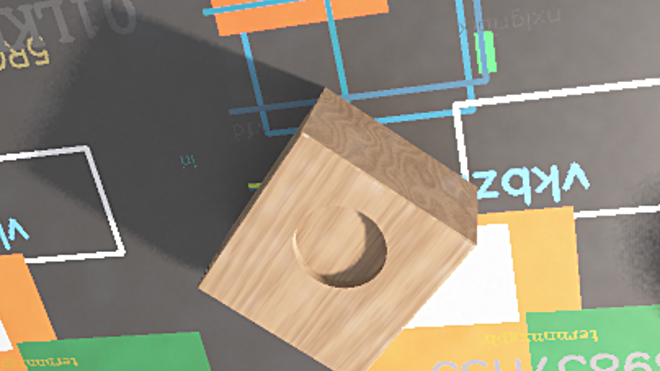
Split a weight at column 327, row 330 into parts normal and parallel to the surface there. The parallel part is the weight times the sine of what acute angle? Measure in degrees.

0 degrees

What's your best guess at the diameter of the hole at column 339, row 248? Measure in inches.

1 in

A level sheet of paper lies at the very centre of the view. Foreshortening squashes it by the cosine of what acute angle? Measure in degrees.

29 degrees

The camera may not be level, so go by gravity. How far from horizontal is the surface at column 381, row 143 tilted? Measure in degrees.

90 degrees

